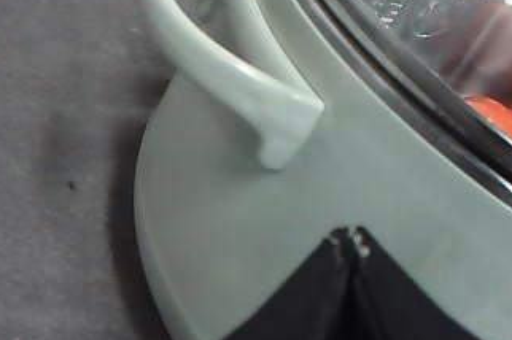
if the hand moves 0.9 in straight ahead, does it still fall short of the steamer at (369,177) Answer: Yep.
